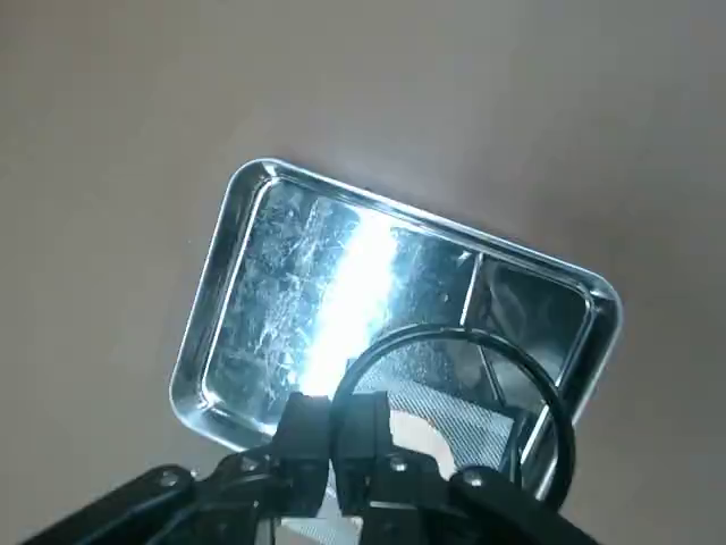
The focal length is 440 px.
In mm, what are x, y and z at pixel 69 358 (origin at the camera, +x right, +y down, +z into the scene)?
(-245, 67, 359)

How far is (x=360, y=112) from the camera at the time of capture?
0.294 m

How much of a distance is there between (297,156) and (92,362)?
23.9 cm

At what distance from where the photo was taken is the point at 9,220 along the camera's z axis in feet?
1.166

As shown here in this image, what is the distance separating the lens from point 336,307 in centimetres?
31.1

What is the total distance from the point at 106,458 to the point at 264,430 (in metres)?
0.148

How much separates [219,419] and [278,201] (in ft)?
0.553

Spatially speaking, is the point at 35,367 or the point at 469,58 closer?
the point at 469,58

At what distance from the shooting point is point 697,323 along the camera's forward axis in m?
0.267

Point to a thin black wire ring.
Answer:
[533, 380]

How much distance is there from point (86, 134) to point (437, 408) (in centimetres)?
33.2

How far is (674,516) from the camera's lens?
0.281m

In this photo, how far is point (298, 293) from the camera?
1.033 ft

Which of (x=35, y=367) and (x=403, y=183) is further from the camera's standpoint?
(x=35, y=367)

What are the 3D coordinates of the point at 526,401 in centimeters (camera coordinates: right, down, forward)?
(10.7, 8.3, 29.1)

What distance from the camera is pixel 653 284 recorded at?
270 millimetres

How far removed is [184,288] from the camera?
33.2 centimetres

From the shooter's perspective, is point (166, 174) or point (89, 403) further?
point (89, 403)
